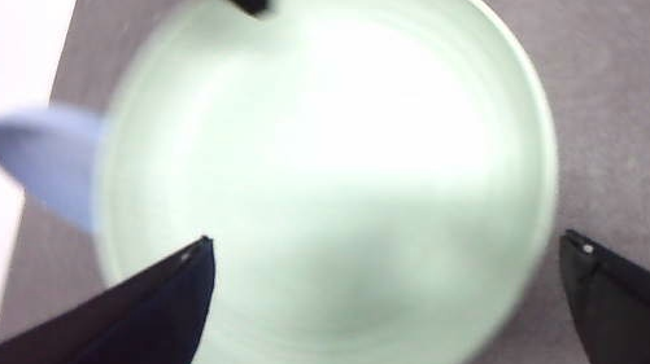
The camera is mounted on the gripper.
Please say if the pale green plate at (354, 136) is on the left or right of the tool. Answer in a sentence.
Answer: The lateral correction needed for the pale green plate at (354, 136) is to the left.
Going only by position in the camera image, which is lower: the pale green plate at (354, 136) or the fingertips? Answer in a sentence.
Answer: In the camera image, the fingertips appear lower than the pale green plate at (354, 136).
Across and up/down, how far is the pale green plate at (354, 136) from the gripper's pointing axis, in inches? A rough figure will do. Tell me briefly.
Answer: Move 1 inch left and 1 inch down.
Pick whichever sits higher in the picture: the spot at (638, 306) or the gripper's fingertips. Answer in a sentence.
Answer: In the picture, the gripper's fingertips appear higher than the spot at (638, 306).
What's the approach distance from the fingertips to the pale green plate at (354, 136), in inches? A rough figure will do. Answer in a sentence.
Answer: For the fingertips to be even with the pale green plate at (354, 136), the arm must advance 5 inches.
